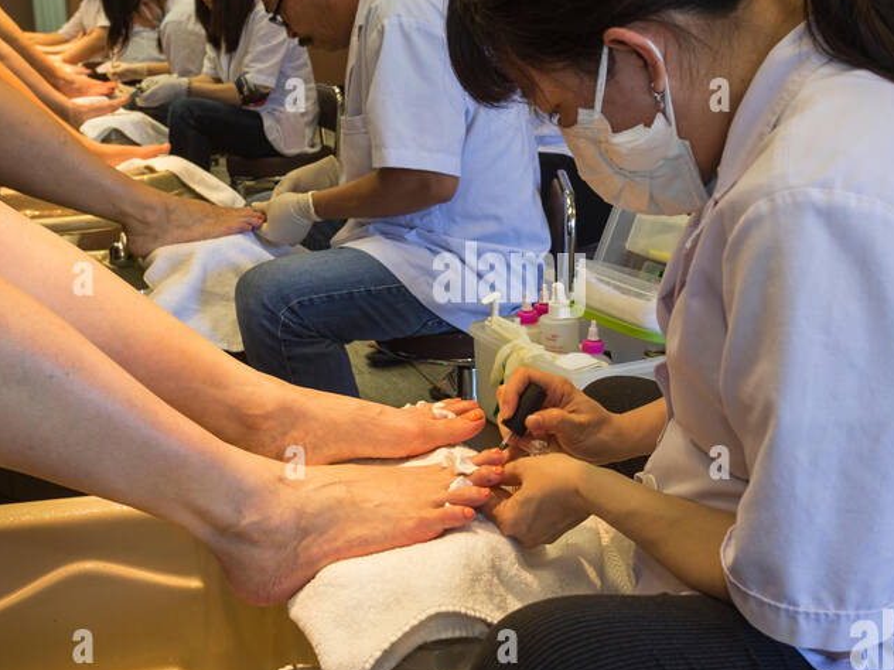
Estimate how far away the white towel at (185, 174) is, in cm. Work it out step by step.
Edges: (122, 162), (245, 203)
Physical size ≈ 29.8 cm
Size in the image = √((245 − 122)² + (203 − 162)²) = 130 px
Focal length ≈ 1260 px
Depth = focal length × physical size / size in the image = 1260 × 29.8 / 130 = 288.8 cm
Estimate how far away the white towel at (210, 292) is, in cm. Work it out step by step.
Edges: (144, 279), (292, 252)
Physical size ≈ 26.7 cm
Size in the image = √((292 − 144)² + (279 − 252)²) = 150 px
Depth = focal length × physical size / size in the image = 1260 × 26.7 / 150 = 224.3 cm
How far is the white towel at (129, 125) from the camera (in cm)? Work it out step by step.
Edges: (80, 126), (168, 133)
Physical size ≈ 24.3 cm
Size in the image = √((168 − 80)² + (133 − 126)²) = 88 px
Depth = focal length × physical size / size in the image = 1260 × 24.3 / 88 = 347.9 cm
